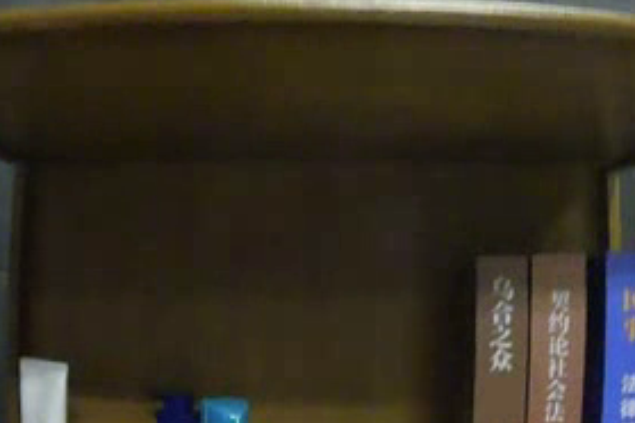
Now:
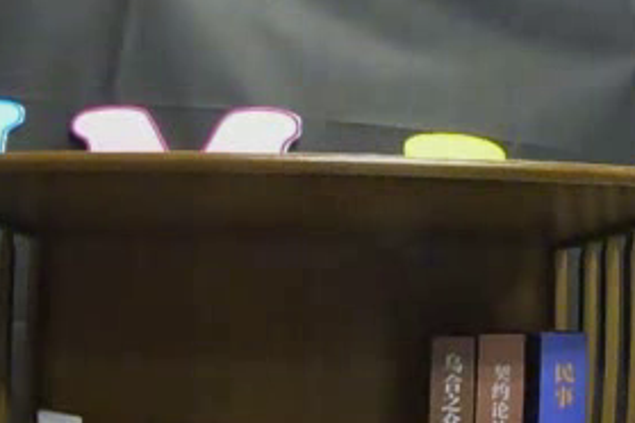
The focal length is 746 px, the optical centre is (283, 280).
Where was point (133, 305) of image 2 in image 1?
[128, 239]
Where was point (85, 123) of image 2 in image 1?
hidden
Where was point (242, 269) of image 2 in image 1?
[252, 196]
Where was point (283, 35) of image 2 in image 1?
out of view
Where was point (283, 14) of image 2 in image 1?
out of view
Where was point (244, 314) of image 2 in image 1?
[255, 247]
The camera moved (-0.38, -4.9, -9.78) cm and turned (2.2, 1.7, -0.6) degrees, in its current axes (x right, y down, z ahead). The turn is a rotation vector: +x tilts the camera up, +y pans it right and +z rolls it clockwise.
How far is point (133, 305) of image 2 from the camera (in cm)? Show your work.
Match in image 1: (128, 239)
Lens distortion: too large to triangulate
Depth ≈ 76.8 cm
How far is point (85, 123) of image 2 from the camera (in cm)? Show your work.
Match in image 1: hidden, so can't triangulate
Depth ≈ 115.6 cm
